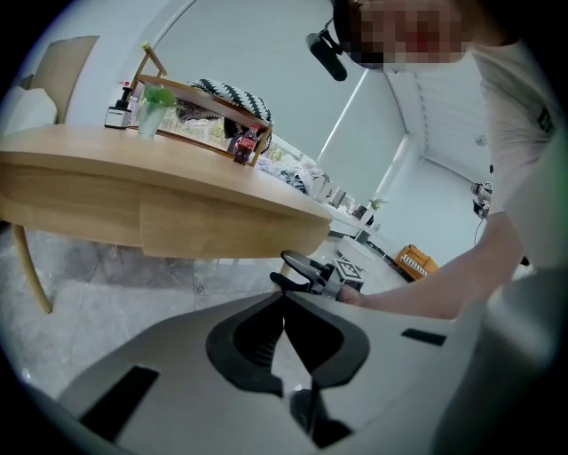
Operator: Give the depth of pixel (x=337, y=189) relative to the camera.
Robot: It's about 185.2 cm away.
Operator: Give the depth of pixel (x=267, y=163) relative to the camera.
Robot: It's about 109.9 cm away.
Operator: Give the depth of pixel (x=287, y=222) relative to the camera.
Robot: It's about 23.9 cm away.
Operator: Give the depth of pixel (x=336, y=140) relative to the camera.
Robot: It's about 128.1 cm away.
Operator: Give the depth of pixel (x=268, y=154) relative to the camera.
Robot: It's about 129.3 cm away.
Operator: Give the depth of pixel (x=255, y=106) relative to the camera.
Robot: It's about 45.6 cm away.
